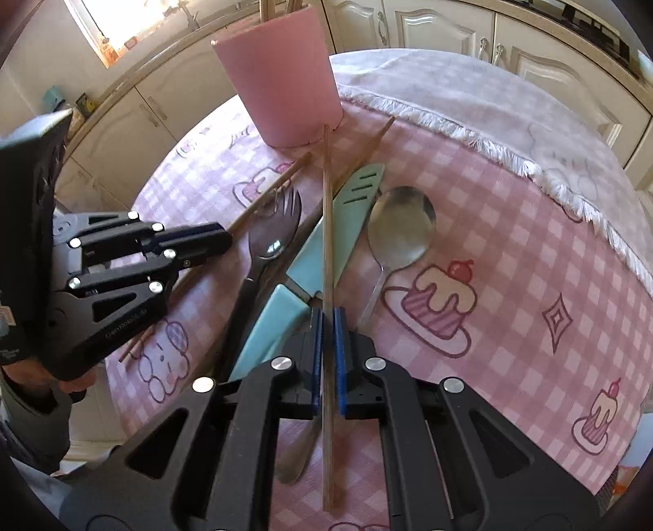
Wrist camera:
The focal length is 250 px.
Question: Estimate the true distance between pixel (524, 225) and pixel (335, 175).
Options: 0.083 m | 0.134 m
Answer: 0.134 m

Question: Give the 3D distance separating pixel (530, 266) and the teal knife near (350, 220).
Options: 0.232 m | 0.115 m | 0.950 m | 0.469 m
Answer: 0.115 m

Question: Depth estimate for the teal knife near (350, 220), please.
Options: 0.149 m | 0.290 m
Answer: 0.149 m

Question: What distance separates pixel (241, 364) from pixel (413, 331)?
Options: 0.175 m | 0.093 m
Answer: 0.093 m

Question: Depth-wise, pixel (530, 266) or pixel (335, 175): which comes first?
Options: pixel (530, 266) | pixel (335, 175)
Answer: pixel (530, 266)

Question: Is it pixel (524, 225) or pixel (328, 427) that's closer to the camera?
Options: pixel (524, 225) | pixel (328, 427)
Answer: pixel (328, 427)

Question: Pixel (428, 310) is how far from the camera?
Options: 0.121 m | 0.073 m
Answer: 0.121 m

